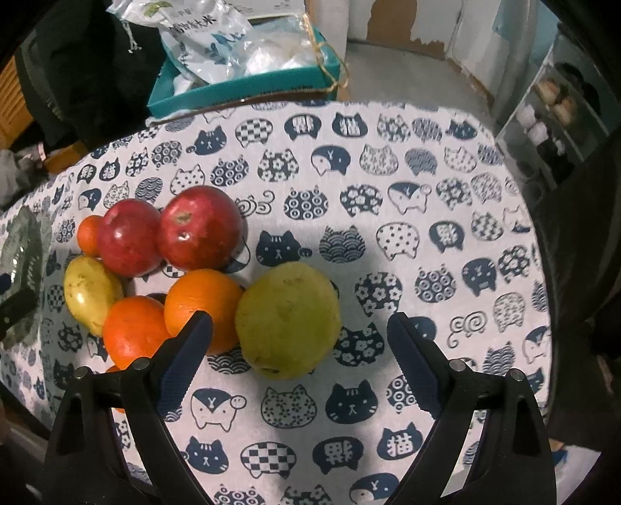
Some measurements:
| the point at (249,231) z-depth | 21 cm |
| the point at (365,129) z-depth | 23 cm |
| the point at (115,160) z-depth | 23 cm |
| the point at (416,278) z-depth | 19 cm |
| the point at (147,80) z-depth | 38 cm |
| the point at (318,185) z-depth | 23 cm |
